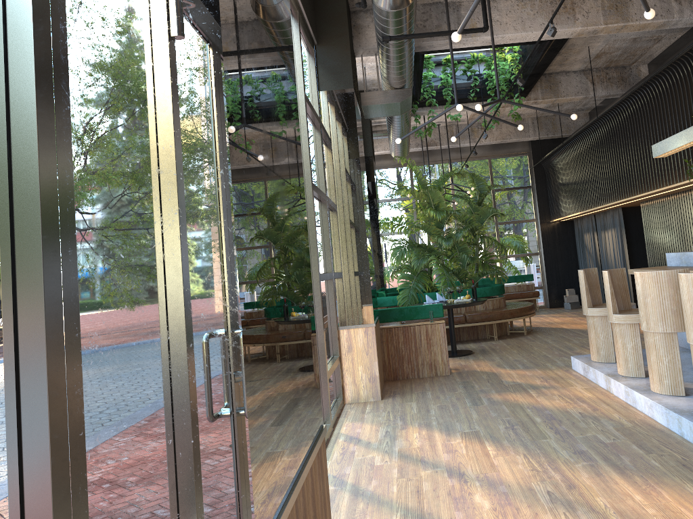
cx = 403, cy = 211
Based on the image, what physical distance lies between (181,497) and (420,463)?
3.09m

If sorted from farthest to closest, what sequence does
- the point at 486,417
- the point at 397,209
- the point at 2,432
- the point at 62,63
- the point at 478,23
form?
the point at 397,209 > the point at 478,23 > the point at 486,417 > the point at 62,63 > the point at 2,432

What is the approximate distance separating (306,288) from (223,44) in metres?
1.06

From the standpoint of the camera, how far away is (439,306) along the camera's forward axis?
723cm

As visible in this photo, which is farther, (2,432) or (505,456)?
(505,456)

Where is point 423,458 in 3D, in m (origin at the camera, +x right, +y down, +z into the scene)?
(0.14, 1.72, 4.18)

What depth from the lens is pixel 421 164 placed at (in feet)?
47.9

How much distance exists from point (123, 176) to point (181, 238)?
0.19 meters

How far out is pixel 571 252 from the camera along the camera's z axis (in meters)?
14.3

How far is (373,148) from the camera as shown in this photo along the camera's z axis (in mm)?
10925

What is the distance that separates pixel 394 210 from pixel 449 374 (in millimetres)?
7735

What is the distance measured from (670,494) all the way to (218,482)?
2821mm

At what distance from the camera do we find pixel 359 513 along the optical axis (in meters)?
3.34

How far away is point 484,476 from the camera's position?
3.73 metres

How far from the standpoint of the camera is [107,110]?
1.33 meters

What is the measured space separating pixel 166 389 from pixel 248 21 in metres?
0.97

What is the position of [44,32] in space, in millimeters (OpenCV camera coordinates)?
(-791, -393, 1321)

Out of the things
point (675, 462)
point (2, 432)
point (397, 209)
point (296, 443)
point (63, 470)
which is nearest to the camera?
point (2, 432)

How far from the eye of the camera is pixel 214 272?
1301 mm

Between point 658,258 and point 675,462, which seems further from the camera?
point 658,258

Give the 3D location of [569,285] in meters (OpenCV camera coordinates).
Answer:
(3.91, 1.75, 14.19)

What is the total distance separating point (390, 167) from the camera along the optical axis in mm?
14613

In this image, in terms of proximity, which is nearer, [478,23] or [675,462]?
[675,462]
